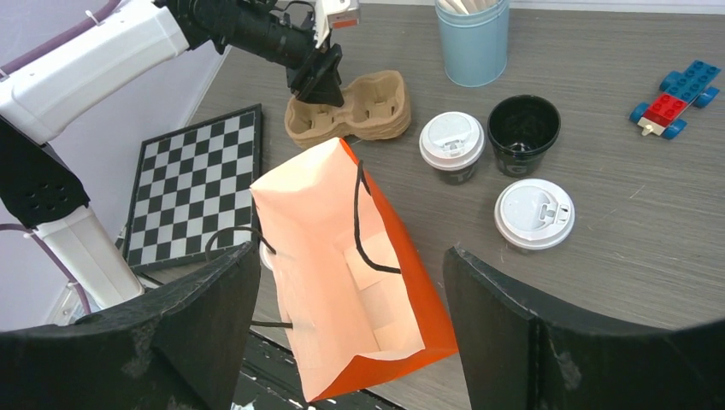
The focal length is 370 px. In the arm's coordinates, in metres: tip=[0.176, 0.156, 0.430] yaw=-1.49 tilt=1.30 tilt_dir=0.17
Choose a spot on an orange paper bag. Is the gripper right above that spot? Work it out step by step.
Orange paper bag: pixel (325, 222)
Where the gripper would land: (420, 312)
Gap right in the picture: about -0.129 m
Gap up in the picture: about 0.132 m
Picture right, in the arm's axes = (cos(yaw), sin(yaw)) = (cos(-1.49), sin(-1.49)) = (0.081, -0.997)
Picture up, in the arm's axes = (-sin(yaw), cos(yaw)) = (0.997, 0.081)
Move = gap right * picture right + gap up * picture up = -0.129 * (0.081, -0.997) + 0.132 * (0.997, 0.081) = (0.121, 0.139) m
New position = tip + move = (0.176, 0.156) + (0.121, 0.139) = (0.297, 0.295) m
Length of the move = sqrt(0.121^2 + 0.139^2) = 0.184 m
Lined up (within 0.02 m)? 0.184 >= 0.02, so no
